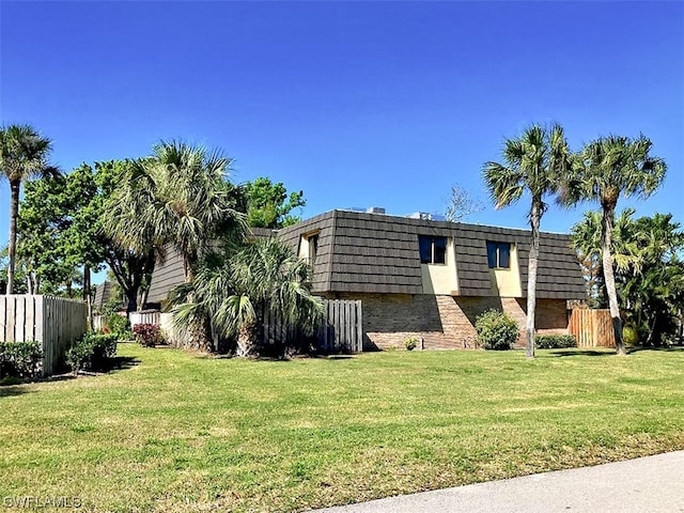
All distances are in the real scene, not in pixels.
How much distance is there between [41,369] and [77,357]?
95 centimetres

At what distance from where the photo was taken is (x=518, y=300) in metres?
27.5

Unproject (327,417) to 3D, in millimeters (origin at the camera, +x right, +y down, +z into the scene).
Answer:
(-196, 2181, 8328)

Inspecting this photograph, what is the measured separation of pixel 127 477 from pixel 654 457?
5.24 meters

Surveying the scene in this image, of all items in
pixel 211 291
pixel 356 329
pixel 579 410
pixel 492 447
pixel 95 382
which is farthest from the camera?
pixel 356 329

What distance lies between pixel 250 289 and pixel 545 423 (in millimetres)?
10868

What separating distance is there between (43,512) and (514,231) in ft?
81.4

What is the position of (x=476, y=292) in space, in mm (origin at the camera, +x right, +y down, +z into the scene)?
(5511, 1471, 25234)

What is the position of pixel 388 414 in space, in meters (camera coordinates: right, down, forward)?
(0.65, 2.22, 8.65)

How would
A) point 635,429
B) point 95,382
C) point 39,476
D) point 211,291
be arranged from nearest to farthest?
point 39,476 < point 635,429 < point 95,382 < point 211,291

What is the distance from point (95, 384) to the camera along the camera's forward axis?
442 inches

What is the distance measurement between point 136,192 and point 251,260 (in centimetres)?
446

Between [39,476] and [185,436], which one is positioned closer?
[39,476]

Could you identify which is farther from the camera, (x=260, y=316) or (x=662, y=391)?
(x=260, y=316)

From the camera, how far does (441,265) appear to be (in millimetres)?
25250

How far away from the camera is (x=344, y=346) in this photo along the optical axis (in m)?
20.5

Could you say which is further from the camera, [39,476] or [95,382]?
[95,382]

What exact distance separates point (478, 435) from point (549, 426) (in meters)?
1.14

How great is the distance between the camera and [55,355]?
41.3 ft

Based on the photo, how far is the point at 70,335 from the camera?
46.7ft

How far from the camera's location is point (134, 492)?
192 inches

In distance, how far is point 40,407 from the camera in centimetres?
868

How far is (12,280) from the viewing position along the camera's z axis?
22922 mm
